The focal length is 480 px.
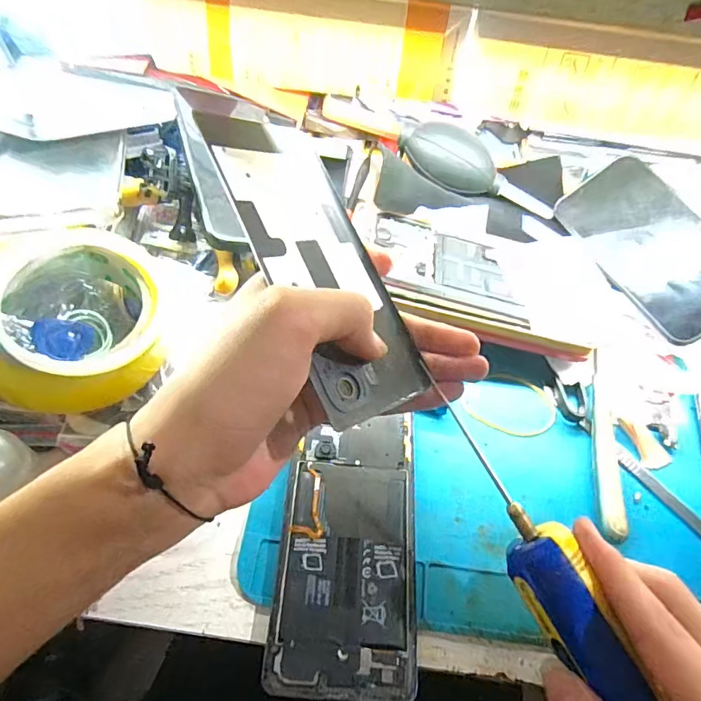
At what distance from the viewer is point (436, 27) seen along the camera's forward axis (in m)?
0.230

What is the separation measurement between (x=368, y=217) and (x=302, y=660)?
0.287m

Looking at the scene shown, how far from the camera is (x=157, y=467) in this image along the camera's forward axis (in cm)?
17.2

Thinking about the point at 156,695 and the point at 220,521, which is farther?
the point at 156,695

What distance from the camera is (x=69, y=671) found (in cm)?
91.9

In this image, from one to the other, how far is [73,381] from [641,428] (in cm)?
34.4

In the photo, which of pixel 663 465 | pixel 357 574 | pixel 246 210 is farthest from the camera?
pixel 663 465

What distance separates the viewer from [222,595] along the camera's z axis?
255 millimetres

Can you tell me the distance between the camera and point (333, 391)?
0.206 meters

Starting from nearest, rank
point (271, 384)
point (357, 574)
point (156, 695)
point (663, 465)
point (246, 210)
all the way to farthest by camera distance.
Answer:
1. point (271, 384)
2. point (246, 210)
3. point (357, 574)
4. point (663, 465)
5. point (156, 695)

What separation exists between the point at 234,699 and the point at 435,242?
0.405 metres

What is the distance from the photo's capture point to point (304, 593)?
0.247m

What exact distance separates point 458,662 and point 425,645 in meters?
0.018

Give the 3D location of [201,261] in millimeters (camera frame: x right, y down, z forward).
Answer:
(-108, -64, 349)

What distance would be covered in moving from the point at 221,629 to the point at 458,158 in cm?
35.2

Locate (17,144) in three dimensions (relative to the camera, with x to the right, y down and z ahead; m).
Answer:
(-0.215, -0.133, 0.311)

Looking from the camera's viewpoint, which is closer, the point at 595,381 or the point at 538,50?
the point at 538,50

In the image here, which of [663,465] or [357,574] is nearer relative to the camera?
[357,574]

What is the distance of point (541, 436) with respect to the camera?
0.317m

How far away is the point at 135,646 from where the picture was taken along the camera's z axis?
822mm

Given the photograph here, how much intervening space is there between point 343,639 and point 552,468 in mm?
162

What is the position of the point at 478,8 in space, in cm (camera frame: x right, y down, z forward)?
(5.9, -15.8, 22.2)

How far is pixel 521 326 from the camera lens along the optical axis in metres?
0.330
